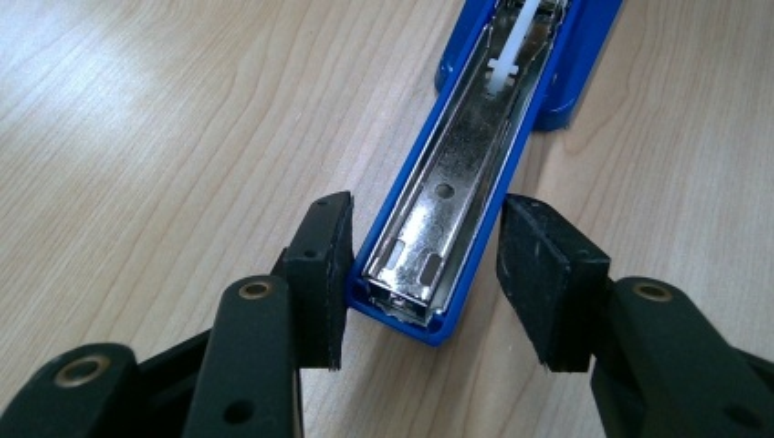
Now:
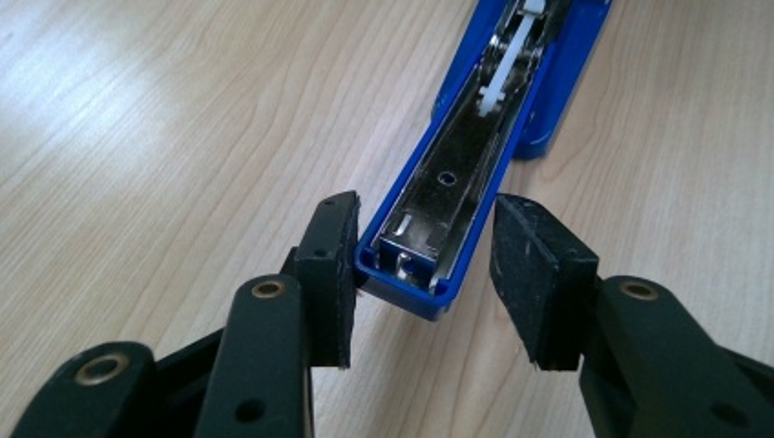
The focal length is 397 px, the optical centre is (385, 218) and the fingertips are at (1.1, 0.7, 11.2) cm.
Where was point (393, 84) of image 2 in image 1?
[392, 45]
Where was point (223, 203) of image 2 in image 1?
[199, 186]
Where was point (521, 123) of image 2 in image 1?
[541, 91]
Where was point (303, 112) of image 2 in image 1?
[289, 79]
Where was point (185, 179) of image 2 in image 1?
[156, 160]
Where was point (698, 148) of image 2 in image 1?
[752, 113]
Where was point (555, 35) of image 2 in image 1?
out of view
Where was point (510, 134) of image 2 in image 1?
[525, 113]
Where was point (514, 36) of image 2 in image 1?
out of view
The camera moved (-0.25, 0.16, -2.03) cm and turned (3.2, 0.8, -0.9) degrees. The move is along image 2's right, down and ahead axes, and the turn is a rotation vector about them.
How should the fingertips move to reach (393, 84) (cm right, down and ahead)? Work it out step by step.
In image 1: (392, 45)
Lens distortion: small
With the camera's turn undone = (392, 45) rotated by (-3.2, -0.8, 0.9) degrees = (389, 71)
Shift in y = 71 - 84 = -13 px
Pixels from centre = 71 - 218 = -147 px
Depth = (focal length * move down - pixels from centre * move ahead) / shift = (397 * 0.16 - (-147) * (-2.03)) / (-13) = (63.52 - 298.41) / (-13) = -234.89 / (-13) = 18.1 cm
Right of the camera = (x - centre x) * depth / focal length = (393 - 385) * 18.1 / 397 = 0.4 cm
Down from the camera = (y - centre y) * depth / focal length = (84 - 218) * 18.1 / 397 = -6.1 cm
Offset = (right, down, depth) - fingertips = (0.4, -6.1, 18.1) - (1.1, 0.7, 11.2) = (-0.7, -6.8, 6.9) cm
Between the fingers? no
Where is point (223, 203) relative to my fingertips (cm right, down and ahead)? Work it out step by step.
In image 1: (199, 186)
Lens distortion: small
With the camera's turn undone = (199, 186) rotated by (-3.2, -0.8, 0.9) degrees = (193, 205)
Shift in x = 193 - 223 = -30 px
Pixels from centre = 193 - 385 = -192 px
Depth = (focal length * move right - pixels from centre * move ahead) / shift = (397 * (-0.25) - (-192) * (-2.03)) / (-30) = (-99.25 - 389.76) / (-30) = -489.01 / (-30) = 16.3 cm
Right of the camera = (x - centre x) * depth / focal length = (223 - 385) * 16.3 / 397 = -6.7 cm
Down from the camera = (y - centre y) * depth / focal length = (203 - 218) * 16.3 / 397 = -0.6 cm
Offset = (right, down, depth) - fingertips = (-6.7, -0.6, 16.3) - (1.1, 0.7, 11.2) = (-7.8, -1.3, 5.1) cm
Between the fingers? no
